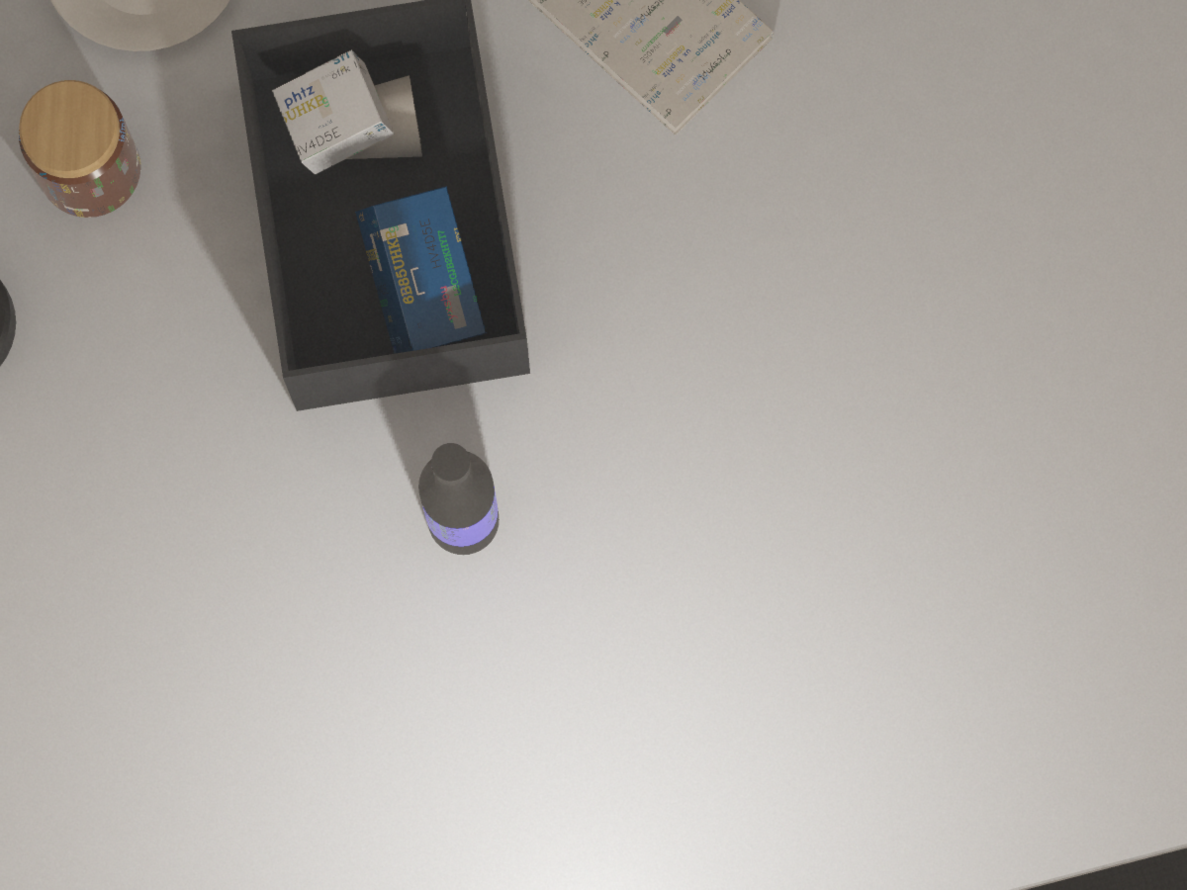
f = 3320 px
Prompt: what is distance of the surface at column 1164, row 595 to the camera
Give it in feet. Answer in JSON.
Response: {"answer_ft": 9.1}

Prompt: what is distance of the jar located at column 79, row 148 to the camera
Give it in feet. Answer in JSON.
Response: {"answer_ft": 8.9}

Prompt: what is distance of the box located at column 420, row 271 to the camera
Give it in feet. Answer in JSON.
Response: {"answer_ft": 8.9}

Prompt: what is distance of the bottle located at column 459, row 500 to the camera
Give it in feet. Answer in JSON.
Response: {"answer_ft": 8.6}

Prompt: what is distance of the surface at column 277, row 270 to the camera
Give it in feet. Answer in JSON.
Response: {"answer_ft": 9.1}

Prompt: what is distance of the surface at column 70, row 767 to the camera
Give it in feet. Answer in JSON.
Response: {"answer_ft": 9.0}

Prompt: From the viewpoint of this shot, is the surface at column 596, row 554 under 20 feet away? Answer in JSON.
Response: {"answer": true}

